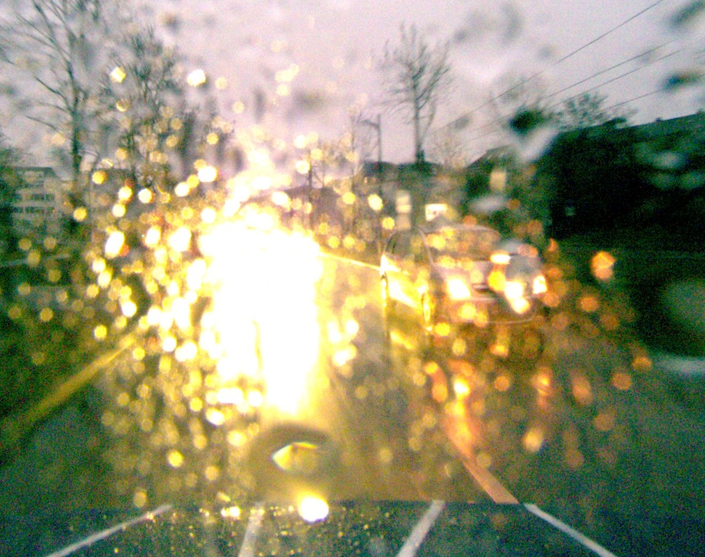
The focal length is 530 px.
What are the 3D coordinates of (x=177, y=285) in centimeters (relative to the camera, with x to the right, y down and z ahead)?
(-581, 22, 1654)

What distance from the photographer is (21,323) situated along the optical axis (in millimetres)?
8664

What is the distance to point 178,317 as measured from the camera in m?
10.7

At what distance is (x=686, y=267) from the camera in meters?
19.8

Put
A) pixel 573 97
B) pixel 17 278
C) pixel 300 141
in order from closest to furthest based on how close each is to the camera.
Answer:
pixel 17 278, pixel 300 141, pixel 573 97

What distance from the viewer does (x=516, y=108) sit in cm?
3180

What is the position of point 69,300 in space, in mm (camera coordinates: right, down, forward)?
(-7092, 581, 12196)

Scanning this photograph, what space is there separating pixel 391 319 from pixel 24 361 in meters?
6.08

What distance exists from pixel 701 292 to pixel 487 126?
21844mm

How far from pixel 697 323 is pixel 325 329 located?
5.42 m

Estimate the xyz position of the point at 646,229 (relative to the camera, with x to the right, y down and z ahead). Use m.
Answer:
(19.36, -3.52, 39.92)

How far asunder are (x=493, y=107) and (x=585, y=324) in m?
26.0

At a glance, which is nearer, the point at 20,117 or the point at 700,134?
the point at 20,117

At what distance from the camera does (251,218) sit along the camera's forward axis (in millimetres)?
17143

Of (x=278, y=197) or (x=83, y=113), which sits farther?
(x=278, y=197)

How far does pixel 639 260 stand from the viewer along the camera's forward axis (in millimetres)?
23199

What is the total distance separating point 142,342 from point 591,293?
374 inches

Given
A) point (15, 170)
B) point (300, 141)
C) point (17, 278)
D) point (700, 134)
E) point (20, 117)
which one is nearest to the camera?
point (20, 117)

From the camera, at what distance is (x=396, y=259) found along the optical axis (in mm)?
9855

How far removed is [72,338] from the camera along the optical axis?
7576 millimetres

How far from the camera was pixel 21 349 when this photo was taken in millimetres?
6696

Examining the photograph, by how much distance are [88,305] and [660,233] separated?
37.1 m

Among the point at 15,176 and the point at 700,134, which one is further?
the point at 700,134
